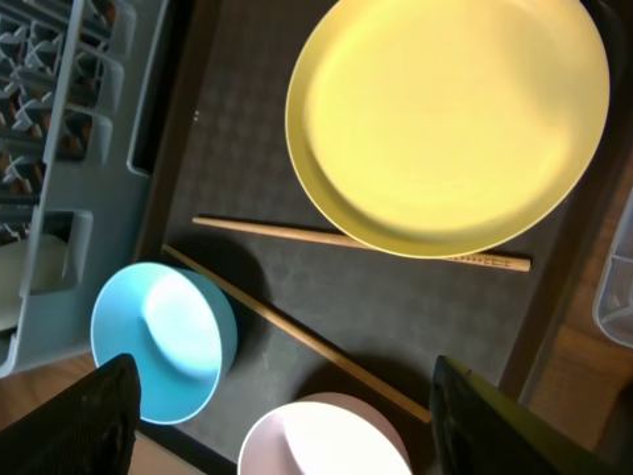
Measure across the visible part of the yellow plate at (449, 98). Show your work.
Actual size ≈ 18.3 cm
Edge pixels: (286, 128), (602, 128)
Size in the image = 602 - 286 = 316 px
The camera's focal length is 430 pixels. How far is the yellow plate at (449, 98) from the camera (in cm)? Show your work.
Distance from the camera = focal length · actual size / size in the image = 430 · 18.3 / 316 = 24.9 cm
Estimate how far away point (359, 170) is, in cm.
29.5
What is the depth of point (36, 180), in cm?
40.5
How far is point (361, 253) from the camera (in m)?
0.300
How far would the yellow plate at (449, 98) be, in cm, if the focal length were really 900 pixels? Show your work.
Distance from the camera = focal length · actual size / size in the image = 900 · 18.3 / 316 = 52.1 cm
